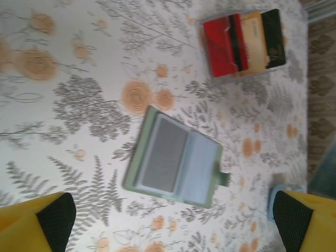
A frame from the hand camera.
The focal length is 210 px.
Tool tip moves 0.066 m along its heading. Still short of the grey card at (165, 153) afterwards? yes
